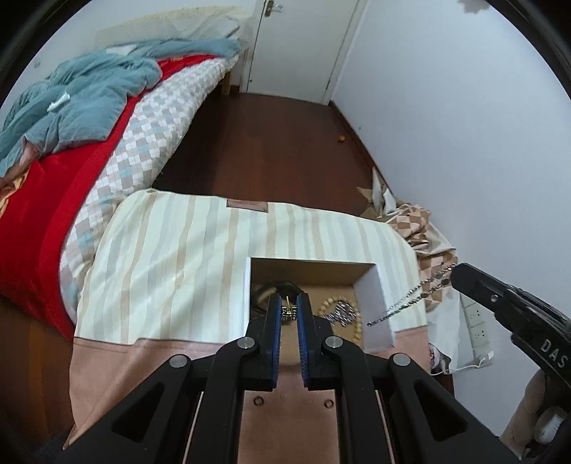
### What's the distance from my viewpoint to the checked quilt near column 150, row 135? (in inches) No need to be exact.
17 inches

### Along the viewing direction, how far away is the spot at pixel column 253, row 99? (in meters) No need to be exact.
1.69 meters

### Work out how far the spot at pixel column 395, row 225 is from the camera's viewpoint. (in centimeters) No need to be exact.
72 centimeters

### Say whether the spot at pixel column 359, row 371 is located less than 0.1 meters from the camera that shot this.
yep

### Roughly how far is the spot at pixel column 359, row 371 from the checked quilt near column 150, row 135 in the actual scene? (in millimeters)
601 millimeters

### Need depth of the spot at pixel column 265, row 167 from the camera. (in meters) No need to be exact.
1.14 meters

